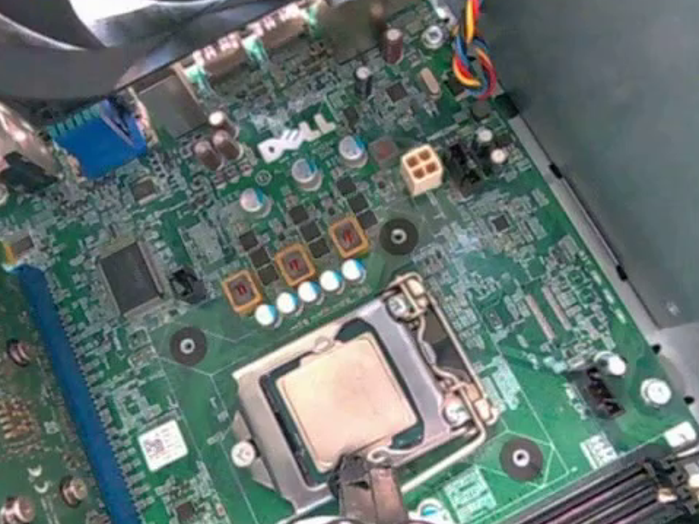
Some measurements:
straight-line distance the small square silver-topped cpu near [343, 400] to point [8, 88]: 119 millimetres
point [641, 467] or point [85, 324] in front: Point [641, 467]
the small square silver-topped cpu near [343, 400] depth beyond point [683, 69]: 51 millimetres
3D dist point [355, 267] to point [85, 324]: 92 millimetres
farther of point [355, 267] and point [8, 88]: Point [355, 267]
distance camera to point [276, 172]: 195 millimetres
